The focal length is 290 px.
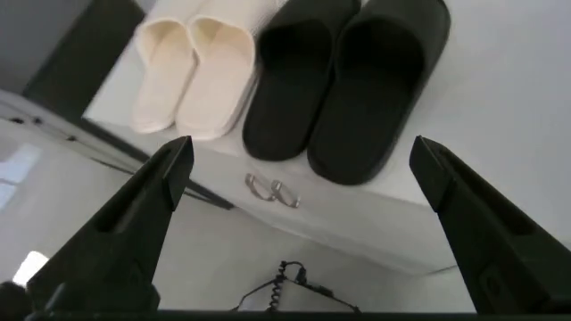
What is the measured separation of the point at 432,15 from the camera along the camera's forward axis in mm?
280

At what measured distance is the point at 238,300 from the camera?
94.8 centimetres

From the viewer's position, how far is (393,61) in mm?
311

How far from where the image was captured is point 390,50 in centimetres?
30.8

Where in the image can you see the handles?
(271, 189)

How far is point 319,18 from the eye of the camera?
306 mm

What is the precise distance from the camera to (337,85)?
0.331 m

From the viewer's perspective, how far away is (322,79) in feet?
1.118

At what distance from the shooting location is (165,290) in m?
1.065
